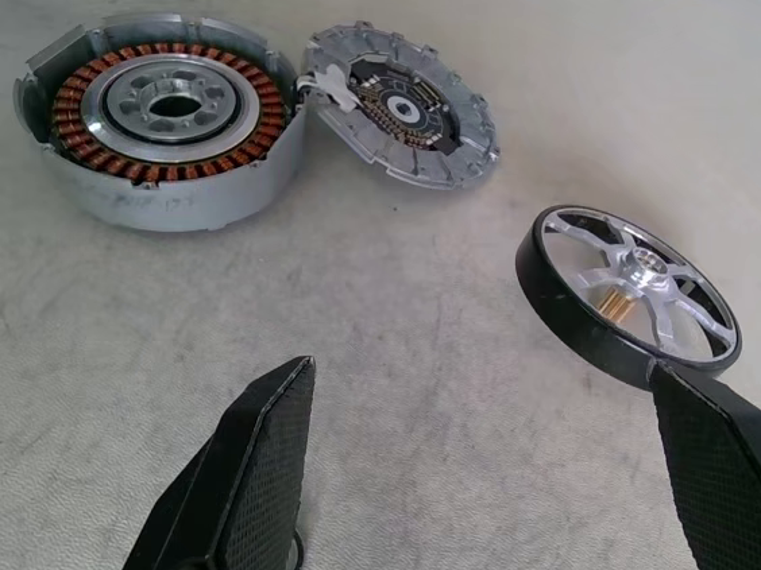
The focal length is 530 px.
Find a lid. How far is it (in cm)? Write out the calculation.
Location: (382, 89)
Endpoints: (323, 31), (479, 182)
Apparent size = √((479 − 323)² + (182 − 31)²) = 217 px
Real size ≈ 9.4 cm
Depth = focal length × real size ÷ apparent size = 530 × 9.4 ÷ 217 = 23.0 cm
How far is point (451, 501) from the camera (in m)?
0.165
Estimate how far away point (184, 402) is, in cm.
16.1
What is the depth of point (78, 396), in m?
0.155
